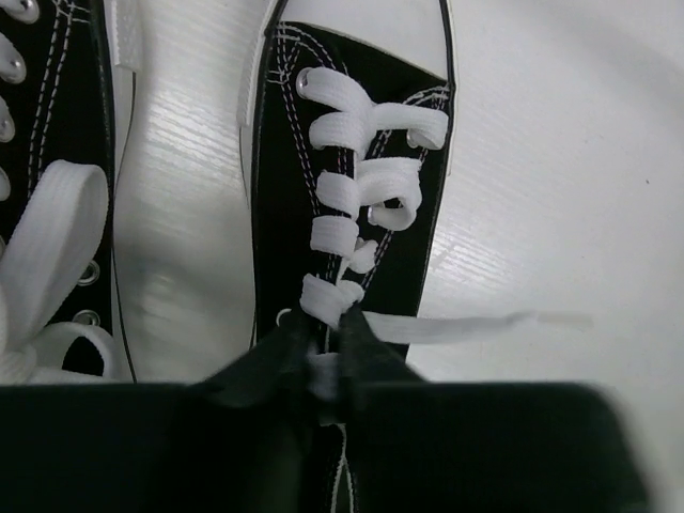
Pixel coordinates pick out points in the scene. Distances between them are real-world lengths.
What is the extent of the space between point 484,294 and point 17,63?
0.203m

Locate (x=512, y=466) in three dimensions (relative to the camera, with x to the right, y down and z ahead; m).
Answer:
(0.012, 0.014, 0.029)

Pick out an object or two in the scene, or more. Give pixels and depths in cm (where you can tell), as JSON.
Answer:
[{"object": "white rubber sole", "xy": [248, 96]}, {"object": "matching black sneaker", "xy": [53, 139], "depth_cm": 12.0}]

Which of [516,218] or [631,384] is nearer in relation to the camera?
[516,218]

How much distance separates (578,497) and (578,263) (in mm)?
232

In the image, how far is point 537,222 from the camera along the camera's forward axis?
21.8cm

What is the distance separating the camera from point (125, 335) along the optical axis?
0.563ft

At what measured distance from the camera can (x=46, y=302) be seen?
3.79 inches

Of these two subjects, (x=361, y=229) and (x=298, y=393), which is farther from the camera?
(x=361, y=229)

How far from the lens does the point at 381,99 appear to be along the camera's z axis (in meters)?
0.145

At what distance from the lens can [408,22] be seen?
185 millimetres

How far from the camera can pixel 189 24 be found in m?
0.163

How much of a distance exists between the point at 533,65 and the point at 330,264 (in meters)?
0.159

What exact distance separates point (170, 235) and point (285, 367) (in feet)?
0.360

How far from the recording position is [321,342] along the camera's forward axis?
119mm

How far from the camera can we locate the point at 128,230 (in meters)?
0.167

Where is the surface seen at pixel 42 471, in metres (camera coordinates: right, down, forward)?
(-0.021, 0.015, 0.029)
